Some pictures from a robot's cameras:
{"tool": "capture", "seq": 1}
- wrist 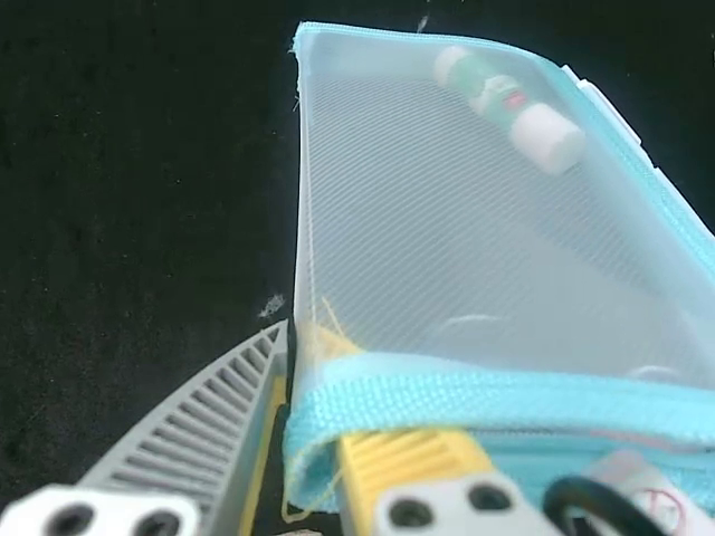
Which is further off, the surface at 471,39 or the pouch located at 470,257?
the surface at 471,39
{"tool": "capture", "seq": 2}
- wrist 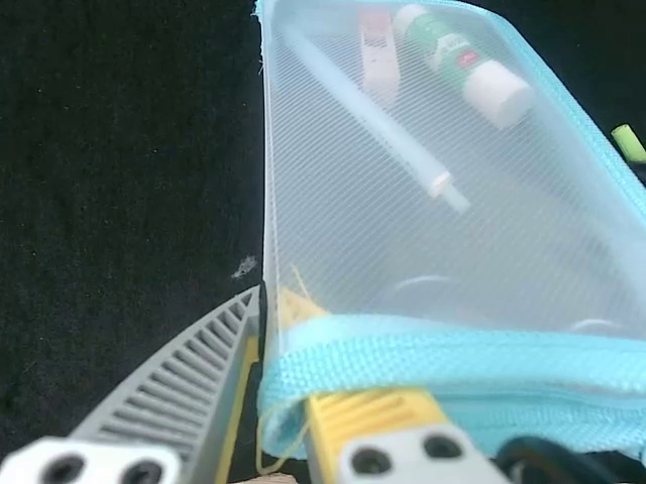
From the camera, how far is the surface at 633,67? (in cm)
24.4 cm
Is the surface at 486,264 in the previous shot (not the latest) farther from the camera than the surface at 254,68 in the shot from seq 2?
nope
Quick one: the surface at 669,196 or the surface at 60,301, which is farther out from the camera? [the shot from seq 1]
the surface at 60,301
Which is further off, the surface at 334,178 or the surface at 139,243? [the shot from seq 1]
the surface at 139,243
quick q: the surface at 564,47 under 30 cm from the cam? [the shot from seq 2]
yep
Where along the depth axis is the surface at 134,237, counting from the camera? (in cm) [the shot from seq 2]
24.5 cm
